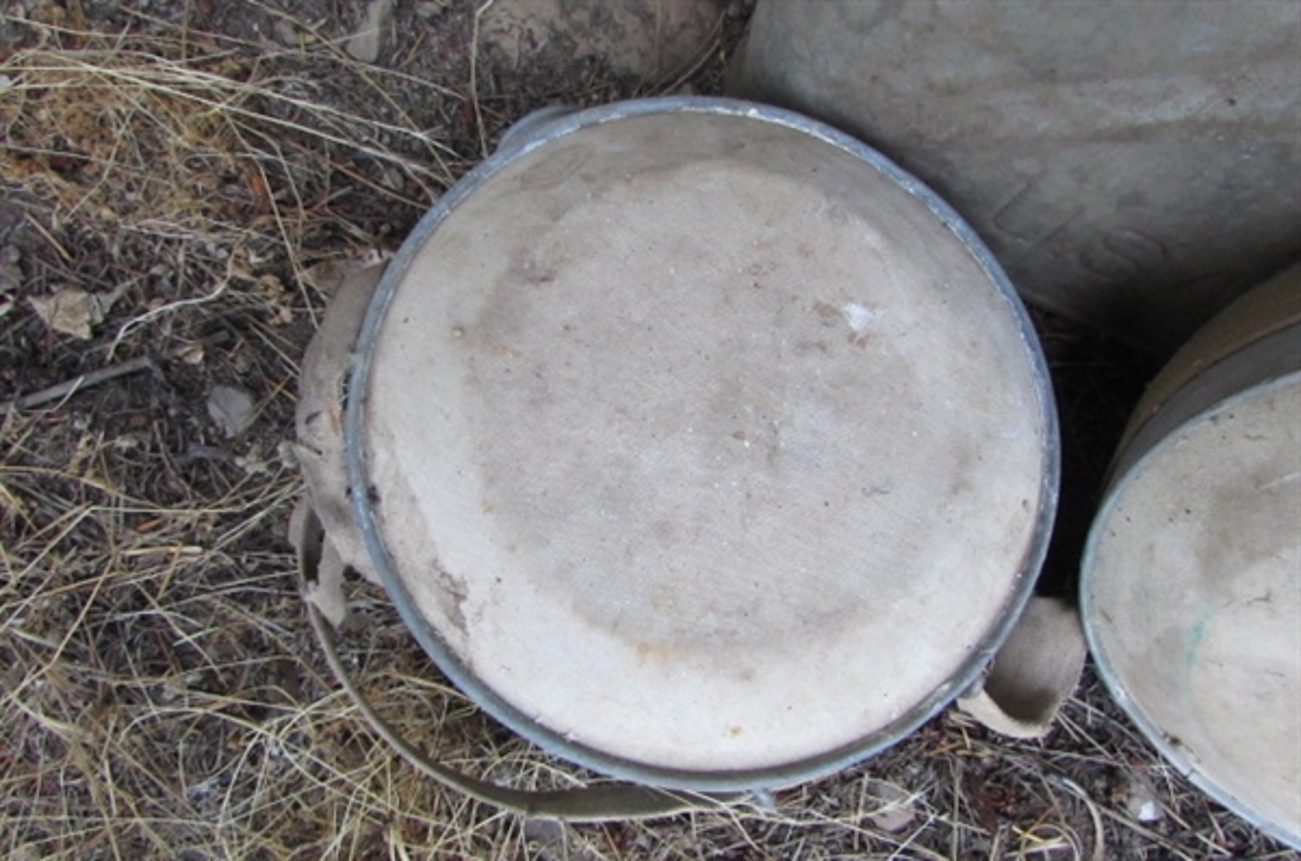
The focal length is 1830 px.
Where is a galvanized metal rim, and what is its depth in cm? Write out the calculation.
Position in the image: (525, 721)
Endpoints: (382, 285), (1007, 630)
Size in pixels = √((1007 - 382)² + (630 - 285)²) = 714 px
Real size ≈ 27.5 cm
Distance from the camera = focal length · real size / size in pixels = 1830 · 27.5 / 714 = 70.5 cm
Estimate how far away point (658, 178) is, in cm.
69.2
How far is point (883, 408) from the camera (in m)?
0.68
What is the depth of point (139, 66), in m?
0.88
